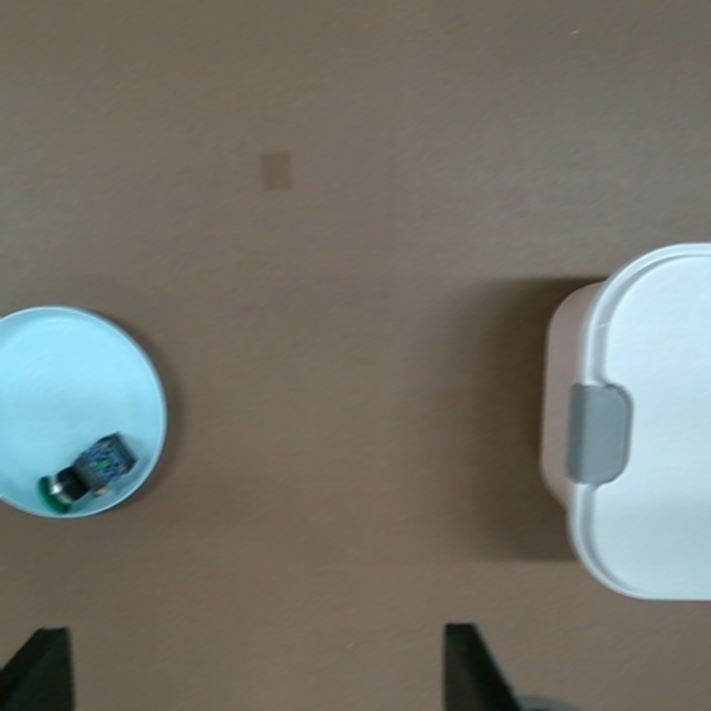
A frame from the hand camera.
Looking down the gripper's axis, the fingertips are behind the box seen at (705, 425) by 24.4 centimetres.
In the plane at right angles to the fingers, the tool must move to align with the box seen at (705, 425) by 27.0 centimetres to the right and 2.4 centimetres up.
